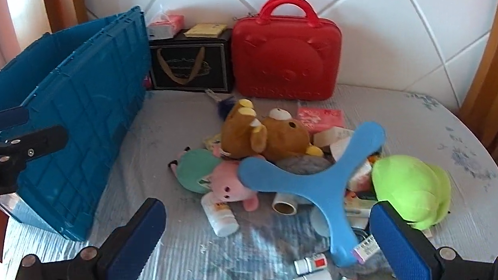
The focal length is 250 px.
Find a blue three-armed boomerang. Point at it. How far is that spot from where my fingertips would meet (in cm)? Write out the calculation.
Where the fingertips would meet: pixel (267, 198), depth ~ 12.9 cm
Blue three-armed boomerang: pixel (322, 176), depth ~ 39.4 cm
Forward = object depth - fingertip depth = 39.4 - 12.9 = 26.5 cm
Right of the fingertips ~ 9.3 cm
Down from the fingertips ~ 3.9 cm
Total distance = sqrt(forward**2 + right**2 + down**2) = sqrt(26.5**2 + 9.3**2 + 3.9**2) = 28.4 cm
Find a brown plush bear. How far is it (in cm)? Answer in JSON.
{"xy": [261, 136], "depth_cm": 41.2}
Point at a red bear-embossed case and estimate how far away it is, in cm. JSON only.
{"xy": [288, 59], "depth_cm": 61.5}
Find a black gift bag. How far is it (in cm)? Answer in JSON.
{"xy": [190, 65], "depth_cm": 70.1}
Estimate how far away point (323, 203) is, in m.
0.382
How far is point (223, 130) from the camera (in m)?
0.461
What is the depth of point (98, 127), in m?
0.397
